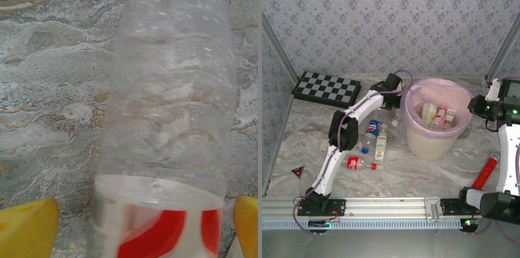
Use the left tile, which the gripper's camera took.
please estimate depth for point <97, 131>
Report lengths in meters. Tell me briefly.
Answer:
In camera coordinates, point <97, 131> has a depth of 0.137 m.
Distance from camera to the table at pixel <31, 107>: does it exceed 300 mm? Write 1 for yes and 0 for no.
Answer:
0
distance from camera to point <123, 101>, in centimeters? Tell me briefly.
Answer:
Point <123, 101> lies at roughly 14.2 cm from the camera.
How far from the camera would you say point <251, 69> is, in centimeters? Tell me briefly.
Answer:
The camera sees point <251, 69> at a depth of 17.5 cm.
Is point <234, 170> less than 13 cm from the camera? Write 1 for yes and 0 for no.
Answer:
0
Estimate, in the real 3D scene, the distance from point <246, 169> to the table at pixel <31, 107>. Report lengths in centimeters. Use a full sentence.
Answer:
Measured point to point, point <246, 169> and the table at pixel <31, 107> are 16.8 cm apart.
